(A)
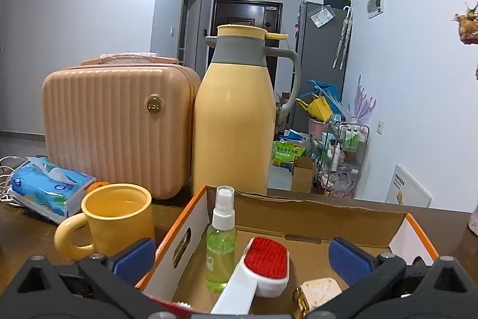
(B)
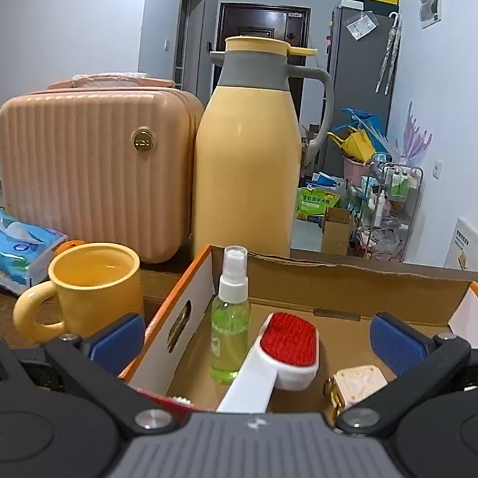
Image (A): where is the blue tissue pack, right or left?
Left
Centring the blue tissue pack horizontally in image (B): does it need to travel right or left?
Right
